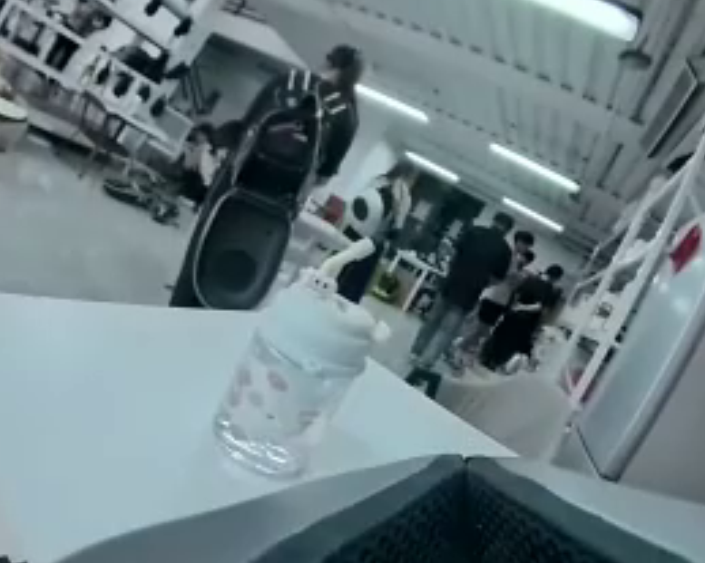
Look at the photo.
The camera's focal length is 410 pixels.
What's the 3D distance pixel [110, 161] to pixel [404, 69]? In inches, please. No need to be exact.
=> Estimated: 136 in.
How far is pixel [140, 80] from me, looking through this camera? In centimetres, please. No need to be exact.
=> Roughly 403 cm from the viewpoint.
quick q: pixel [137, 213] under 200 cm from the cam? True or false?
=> false
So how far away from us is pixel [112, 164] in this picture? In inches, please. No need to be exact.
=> Its depth is about 166 in.
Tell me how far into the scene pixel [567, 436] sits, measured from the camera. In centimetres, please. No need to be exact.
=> I'd estimate 131 cm.
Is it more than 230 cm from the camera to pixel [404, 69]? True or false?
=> true
